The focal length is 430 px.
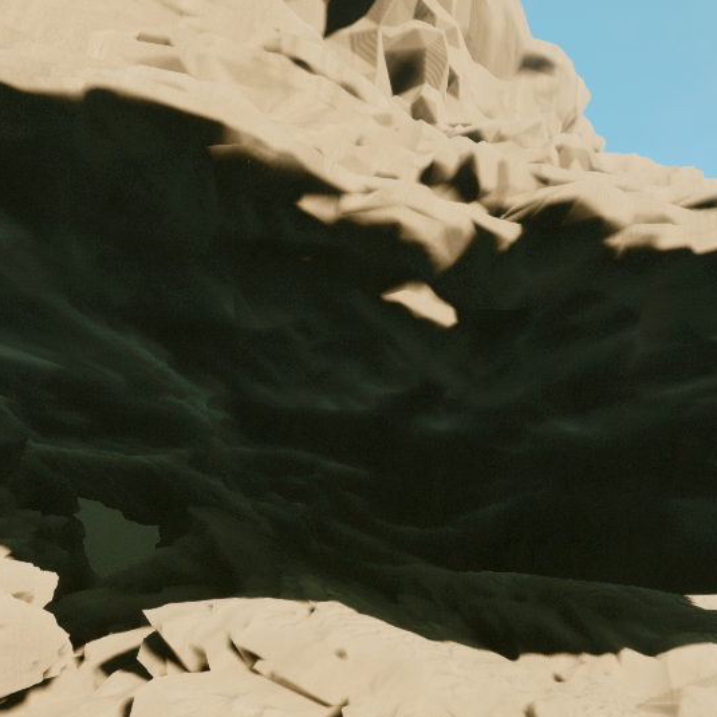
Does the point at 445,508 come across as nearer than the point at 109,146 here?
No

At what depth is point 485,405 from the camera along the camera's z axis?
30.2 ft

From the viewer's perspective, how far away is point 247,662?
6978 mm

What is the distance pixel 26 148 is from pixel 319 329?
16.3 ft

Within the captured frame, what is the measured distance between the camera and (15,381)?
40.6 ft

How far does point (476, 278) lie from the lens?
7168 millimetres

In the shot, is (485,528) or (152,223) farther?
(485,528)

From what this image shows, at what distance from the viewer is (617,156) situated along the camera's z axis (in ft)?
46.8

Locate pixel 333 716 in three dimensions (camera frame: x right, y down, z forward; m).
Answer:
(-0.37, 5.39, 6.16)

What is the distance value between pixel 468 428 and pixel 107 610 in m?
9.45

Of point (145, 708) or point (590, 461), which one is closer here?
point (145, 708)

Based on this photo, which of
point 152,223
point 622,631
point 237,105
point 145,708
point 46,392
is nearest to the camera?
point 145,708

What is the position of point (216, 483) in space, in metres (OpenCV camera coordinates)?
(-4.92, 4.41, 15.04)

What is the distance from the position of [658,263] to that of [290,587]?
9.81 metres

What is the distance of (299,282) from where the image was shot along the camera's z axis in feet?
23.0

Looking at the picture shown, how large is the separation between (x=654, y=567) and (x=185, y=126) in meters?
14.5

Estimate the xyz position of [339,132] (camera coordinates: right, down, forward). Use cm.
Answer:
(-36, -473, 937)

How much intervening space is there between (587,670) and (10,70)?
14.6m

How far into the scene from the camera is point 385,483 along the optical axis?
9.55m

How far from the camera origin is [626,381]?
835cm

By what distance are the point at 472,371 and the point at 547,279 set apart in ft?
6.87

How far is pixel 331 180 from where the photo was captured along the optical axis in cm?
637

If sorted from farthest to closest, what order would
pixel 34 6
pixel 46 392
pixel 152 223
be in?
pixel 46 392 → pixel 34 6 → pixel 152 223
